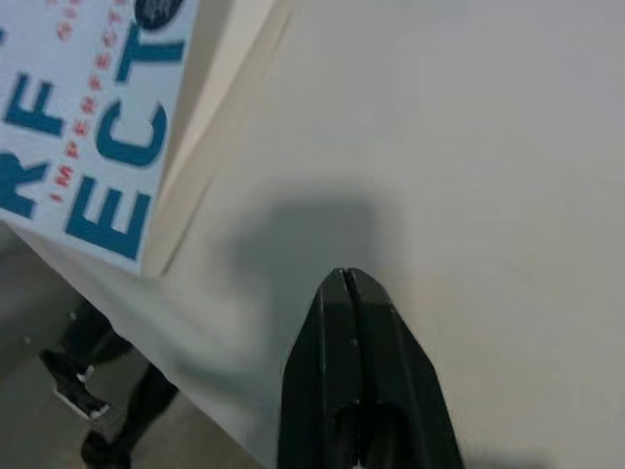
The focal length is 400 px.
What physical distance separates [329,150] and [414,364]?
0.109 metres

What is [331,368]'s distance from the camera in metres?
0.069

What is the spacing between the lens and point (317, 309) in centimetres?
8.4

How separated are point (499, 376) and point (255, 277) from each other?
0.291 feet

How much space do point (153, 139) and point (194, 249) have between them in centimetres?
4.9

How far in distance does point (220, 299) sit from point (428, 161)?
0.315ft

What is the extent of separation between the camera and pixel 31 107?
0.175 metres

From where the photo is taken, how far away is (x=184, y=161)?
0.564 feet

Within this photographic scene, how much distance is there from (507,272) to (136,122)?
0.506ft

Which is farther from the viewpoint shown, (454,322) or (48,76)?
(48,76)

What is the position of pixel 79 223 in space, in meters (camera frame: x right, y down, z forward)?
(-0.099, -0.003, 0.167)

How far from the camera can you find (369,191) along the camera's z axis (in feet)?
0.502

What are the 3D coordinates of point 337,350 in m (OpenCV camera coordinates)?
(0.004, 0.022, 0.072)

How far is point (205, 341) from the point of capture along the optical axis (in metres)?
0.153

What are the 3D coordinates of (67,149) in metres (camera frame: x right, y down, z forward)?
(-0.106, -0.035, 0.170)

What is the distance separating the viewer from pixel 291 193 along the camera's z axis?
15.9cm

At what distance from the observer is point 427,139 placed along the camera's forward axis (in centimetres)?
15.7

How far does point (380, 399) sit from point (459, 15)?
17.8cm

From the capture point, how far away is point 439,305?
0.434 ft
